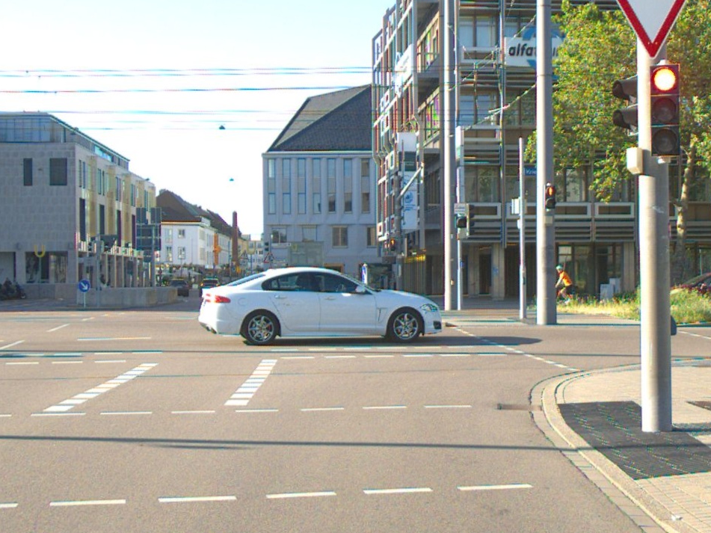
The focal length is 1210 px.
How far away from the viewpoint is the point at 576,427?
11558 mm

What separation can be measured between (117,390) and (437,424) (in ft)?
16.2

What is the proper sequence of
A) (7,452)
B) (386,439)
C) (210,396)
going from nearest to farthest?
(7,452) < (386,439) < (210,396)

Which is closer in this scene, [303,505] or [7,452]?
[303,505]

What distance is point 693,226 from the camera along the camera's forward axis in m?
66.8

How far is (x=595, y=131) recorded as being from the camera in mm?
59227

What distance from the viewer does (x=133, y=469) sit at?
9.22m

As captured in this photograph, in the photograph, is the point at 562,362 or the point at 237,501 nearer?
the point at 237,501

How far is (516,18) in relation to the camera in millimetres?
67179

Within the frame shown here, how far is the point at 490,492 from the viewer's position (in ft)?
27.2

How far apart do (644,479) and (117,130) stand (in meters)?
30.2

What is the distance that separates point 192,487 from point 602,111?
185 ft

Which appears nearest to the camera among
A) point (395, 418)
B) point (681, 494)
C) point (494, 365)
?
point (681, 494)

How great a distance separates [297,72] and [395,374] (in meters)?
18.4

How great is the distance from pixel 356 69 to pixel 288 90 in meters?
3.62

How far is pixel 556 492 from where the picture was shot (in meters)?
8.25

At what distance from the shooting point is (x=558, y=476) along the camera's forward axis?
891 centimetres

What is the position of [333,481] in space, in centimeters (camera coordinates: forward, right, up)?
(869, -16, -147)

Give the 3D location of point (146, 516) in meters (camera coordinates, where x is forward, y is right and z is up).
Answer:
(7.52, -1.29, -1.47)

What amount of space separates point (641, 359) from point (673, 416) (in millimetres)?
8525

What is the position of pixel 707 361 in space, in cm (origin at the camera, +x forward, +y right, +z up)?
(1957, 577, -148)

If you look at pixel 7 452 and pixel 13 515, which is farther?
pixel 7 452

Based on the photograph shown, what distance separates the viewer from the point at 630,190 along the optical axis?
67.5 m
